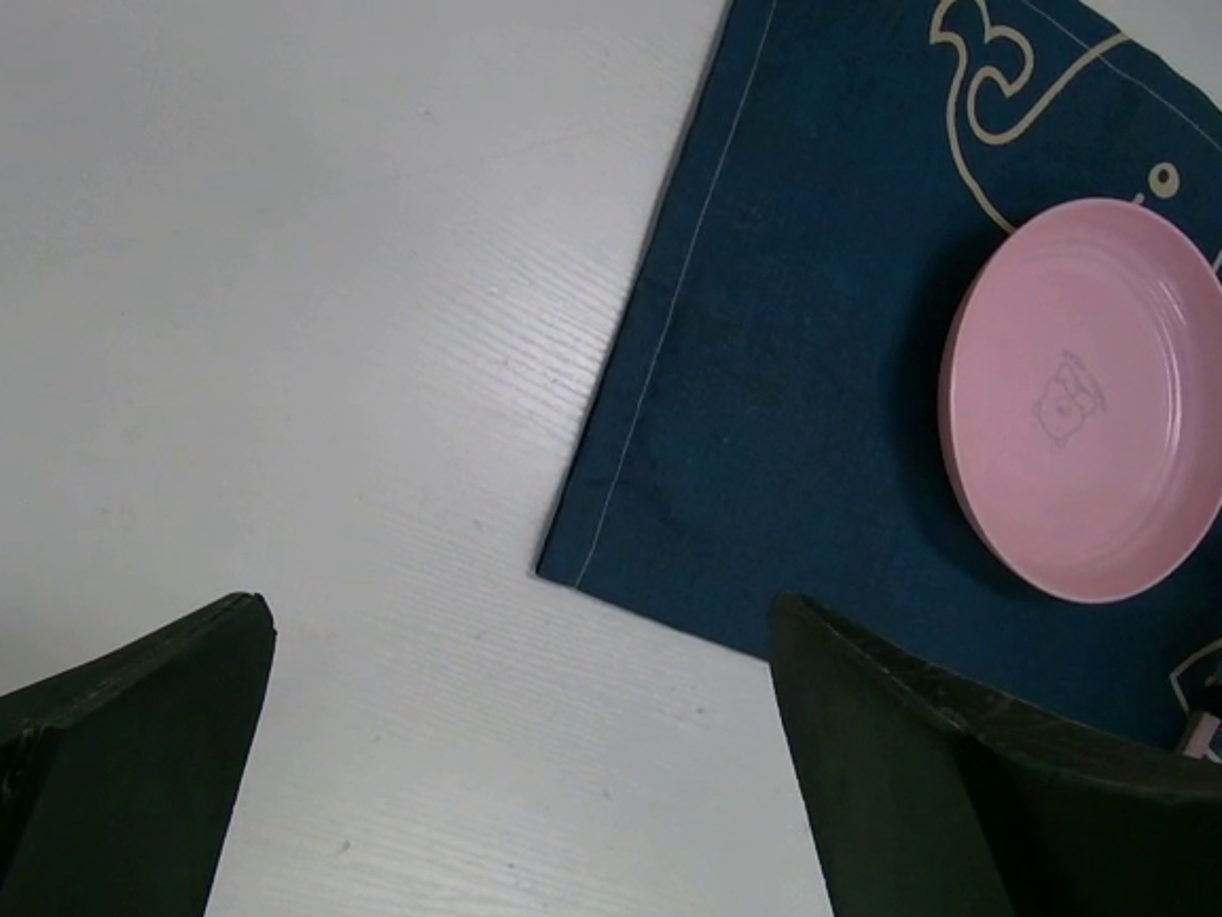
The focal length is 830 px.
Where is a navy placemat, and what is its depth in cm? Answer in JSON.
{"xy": [871, 138], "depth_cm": 38.6}
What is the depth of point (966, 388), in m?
0.406
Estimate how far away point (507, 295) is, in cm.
33.8
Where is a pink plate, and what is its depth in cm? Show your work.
Pixel: (1083, 358)
Edges: (1081, 202), (1081, 600)
Apparent size = 600 - 202 = 398 px
Actual size ≈ 19.7 cm
Distance from the camera = focal length · actual size / apparent size = 830 · 19.7 / 398 = 41.1 cm
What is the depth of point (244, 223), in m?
0.306
